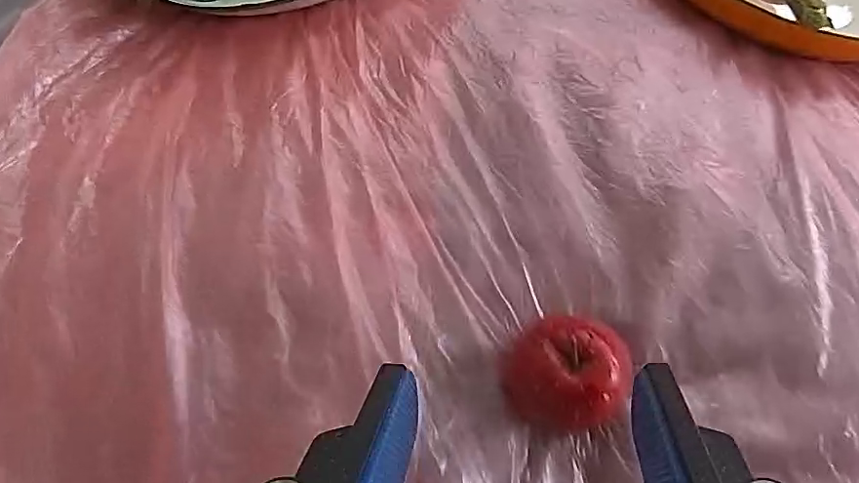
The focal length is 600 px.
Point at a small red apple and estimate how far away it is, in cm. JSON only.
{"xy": [566, 366], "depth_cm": 14.3}
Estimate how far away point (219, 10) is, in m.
0.20
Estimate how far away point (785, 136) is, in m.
0.20
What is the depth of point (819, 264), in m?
0.17
